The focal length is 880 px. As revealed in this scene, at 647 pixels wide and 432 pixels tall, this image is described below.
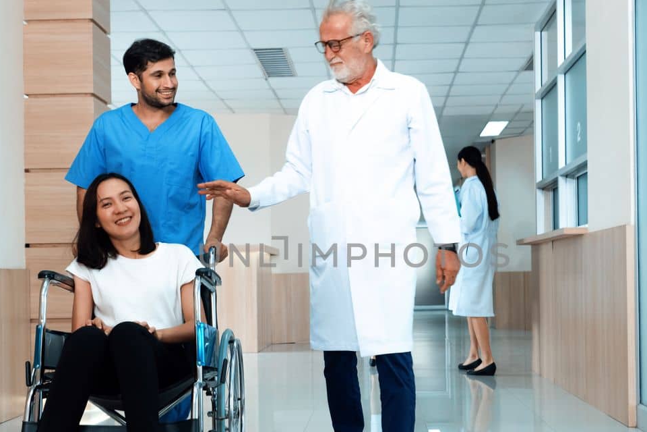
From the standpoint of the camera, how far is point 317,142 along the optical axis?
275 cm

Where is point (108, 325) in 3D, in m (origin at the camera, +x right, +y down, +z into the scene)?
(-0.58, 0.30, 2.41)

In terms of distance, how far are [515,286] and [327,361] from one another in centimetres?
928

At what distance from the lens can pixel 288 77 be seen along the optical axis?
838 cm

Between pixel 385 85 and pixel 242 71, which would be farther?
pixel 242 71

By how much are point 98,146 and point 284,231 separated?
24.7ft

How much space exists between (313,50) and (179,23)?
1.29 m

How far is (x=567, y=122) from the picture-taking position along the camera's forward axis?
210 inches

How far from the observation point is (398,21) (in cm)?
665

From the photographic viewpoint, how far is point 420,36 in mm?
7031

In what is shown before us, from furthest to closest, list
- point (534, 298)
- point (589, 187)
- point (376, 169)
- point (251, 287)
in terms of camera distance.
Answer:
point (251, 287), point (534, 298), point (589, 187), point (376, 169)

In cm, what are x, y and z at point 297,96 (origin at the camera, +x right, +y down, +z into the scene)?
(-27, -124, 928)

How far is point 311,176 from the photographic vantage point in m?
2.84

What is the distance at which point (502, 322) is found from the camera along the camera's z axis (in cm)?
1182

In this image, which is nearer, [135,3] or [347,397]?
[347,397]

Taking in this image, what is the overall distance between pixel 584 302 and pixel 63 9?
3.24 m

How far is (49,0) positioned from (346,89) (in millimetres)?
2835

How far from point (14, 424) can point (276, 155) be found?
20.5ft

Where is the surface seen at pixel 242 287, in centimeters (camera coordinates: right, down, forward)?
(-71, 63, 779)

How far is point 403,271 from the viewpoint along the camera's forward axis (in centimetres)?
260

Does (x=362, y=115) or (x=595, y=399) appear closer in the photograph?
(x=362, y=115)

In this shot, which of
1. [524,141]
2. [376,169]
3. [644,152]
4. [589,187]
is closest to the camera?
[376,169]

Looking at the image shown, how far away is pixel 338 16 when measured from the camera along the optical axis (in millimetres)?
2645
